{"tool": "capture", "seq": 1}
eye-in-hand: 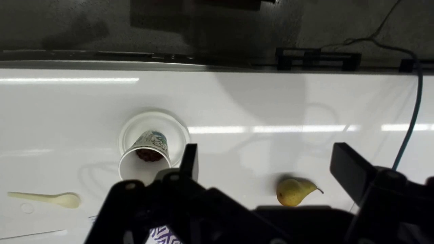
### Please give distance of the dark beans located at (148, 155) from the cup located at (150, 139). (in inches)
2.8

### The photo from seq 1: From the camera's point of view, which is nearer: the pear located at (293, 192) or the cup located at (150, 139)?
cup

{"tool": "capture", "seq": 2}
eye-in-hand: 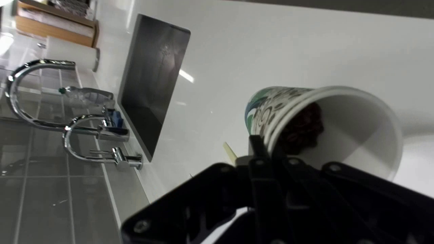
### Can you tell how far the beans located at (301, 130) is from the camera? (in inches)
8.2

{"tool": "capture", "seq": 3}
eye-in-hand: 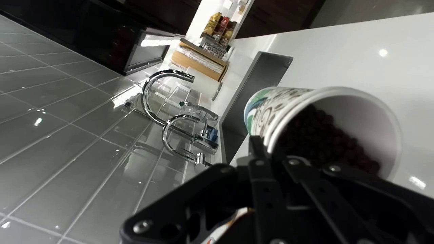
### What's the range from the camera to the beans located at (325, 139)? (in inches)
7.8

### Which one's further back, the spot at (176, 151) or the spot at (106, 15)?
spot at (106, 15)

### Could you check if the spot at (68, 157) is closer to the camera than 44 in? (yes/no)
yes

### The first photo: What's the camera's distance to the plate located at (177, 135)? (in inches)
21.3

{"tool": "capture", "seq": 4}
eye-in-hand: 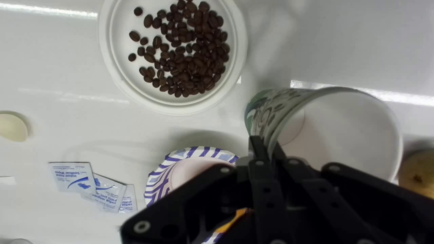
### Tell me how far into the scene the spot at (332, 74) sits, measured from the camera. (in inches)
10.7

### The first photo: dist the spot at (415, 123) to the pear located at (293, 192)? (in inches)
13.7

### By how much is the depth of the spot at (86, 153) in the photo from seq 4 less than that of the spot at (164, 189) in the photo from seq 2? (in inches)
15.2

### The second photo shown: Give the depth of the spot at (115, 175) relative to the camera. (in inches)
32.4

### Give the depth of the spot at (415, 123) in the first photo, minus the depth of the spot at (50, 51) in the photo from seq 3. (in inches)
-27.6

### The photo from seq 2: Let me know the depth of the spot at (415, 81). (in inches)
10.2

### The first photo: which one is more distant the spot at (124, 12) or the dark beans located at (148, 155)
spot at (124, 12)

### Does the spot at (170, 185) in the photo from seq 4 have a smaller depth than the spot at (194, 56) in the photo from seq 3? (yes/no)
yes

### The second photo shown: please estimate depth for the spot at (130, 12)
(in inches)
49.6

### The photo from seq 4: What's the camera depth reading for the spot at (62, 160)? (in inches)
13.2

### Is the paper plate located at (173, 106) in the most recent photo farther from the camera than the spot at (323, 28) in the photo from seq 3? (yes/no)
no

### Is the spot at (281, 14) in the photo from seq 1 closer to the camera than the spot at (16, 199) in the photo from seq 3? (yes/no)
no

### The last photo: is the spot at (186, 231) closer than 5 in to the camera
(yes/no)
yes

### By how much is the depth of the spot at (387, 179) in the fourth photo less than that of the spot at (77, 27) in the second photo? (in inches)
65.8

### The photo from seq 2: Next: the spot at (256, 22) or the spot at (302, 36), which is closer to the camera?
spot at (302, 36)

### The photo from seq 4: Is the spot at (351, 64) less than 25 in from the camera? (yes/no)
yes

